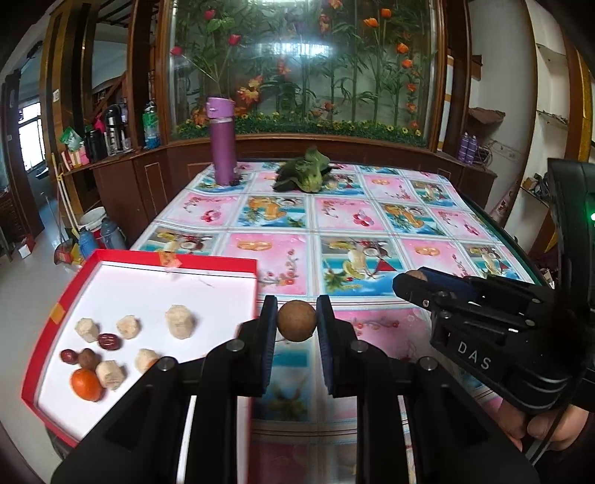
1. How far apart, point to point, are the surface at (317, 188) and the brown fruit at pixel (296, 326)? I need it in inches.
approx. 16.7 in
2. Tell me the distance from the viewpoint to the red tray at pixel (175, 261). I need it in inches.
approx. 10.2 in
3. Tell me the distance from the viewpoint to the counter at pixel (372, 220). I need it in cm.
approx. 41.9 cm
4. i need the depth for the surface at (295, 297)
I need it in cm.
approx. 26.7 cm
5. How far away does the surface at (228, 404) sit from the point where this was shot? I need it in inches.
approx. 1.9 in
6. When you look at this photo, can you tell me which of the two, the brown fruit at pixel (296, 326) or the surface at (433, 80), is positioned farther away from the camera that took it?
the surface at (433, 80)
